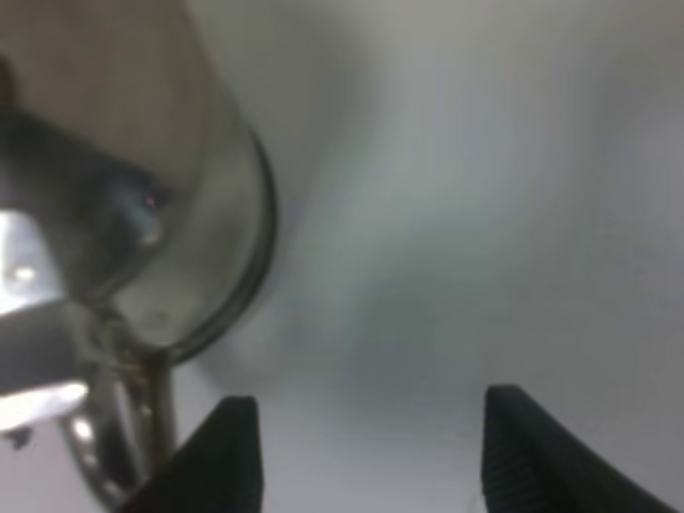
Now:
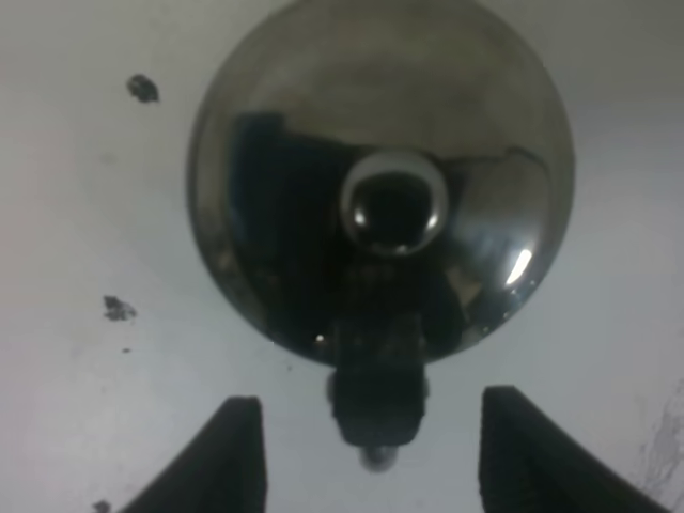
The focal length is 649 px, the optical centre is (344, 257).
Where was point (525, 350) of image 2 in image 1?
[315, 465]
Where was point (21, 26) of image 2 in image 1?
out of view
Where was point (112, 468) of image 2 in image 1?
out of view
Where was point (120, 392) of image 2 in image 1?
out of view
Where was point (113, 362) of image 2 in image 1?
out of view
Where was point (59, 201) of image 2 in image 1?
out of view
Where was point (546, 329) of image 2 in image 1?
[344, 442]
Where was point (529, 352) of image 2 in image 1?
[320, 468]
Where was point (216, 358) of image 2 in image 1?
out of view
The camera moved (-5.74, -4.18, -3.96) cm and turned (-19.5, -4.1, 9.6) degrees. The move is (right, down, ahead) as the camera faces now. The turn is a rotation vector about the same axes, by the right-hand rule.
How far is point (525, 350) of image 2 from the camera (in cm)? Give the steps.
In image 1: (315, 465)
Lens distortion: small
Corrected for the turn = (315, 465) rotated by (19.5, 4.1, -9.6) degrees = (377, 236)
Disparity in x = 377 - 525 = -148 px
Pixels from centre = 377 - 344 = 33 px
Depth = (focal length * move right - pixels from centre * move ahead) / disparity = (649 * (-5.74) - 33 * (-3.96)) / (-148) = (-3725.26 - (-130.68)) / (-148) = -3594.58 / (-148) = 24.3 cm
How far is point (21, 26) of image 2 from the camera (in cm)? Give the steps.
In image 1: out of view, so can't triangulate
Depth ~ 20.9 cm
